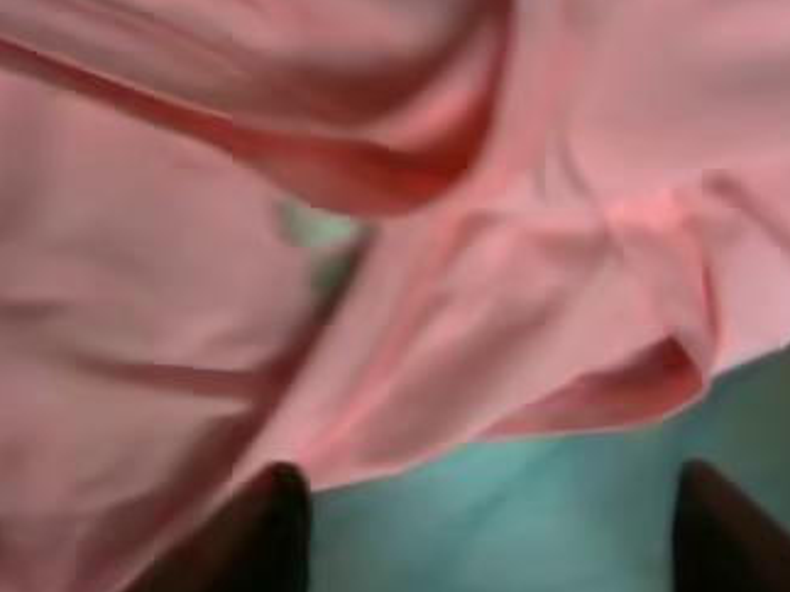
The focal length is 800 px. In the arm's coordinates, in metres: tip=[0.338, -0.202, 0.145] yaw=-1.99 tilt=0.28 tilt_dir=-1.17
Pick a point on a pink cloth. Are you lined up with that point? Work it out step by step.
Pink cloth: at (703, 42)
Where the gripper would land: (371, 206)
Offset right in the image ≈ 0.106 m
Offset up in the image ≈ 0.048 m
Image right, in the arm's axes = (cos(yaw), sin(yaw)) = (cos(-1.99), sin(-1.99)) = (-0.407, -0.913)
Image up, in the arm's axes = (-sin(yaw), cos(yaw)) = (0.913, -0.407)
Move = offset right × image right + offset up × image up = 0.106 × (-0.407, -0.913) + 0.048 × (0.913, -0.407) = (0.001, -0.116) m
New position = tip + move = (0.338, -0.202) + (0.001, -0.116) = (0.339, -0.318) m
Distance to move = √(0.001² + (-0.116)²) = 0.116 m
Lined up (within 0.02 m)? 0.116 ≥ 0.02, so no
